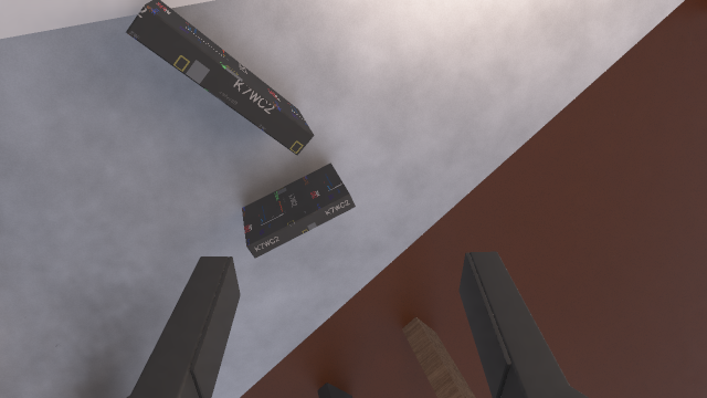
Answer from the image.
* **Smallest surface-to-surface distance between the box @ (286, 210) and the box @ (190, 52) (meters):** 0.042 m
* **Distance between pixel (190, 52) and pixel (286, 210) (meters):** 0.121 m
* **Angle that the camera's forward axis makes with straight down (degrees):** 33°
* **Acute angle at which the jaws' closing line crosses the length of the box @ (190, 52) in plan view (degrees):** 43°
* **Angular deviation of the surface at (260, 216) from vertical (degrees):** 0°
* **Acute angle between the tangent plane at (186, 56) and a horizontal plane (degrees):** 0°
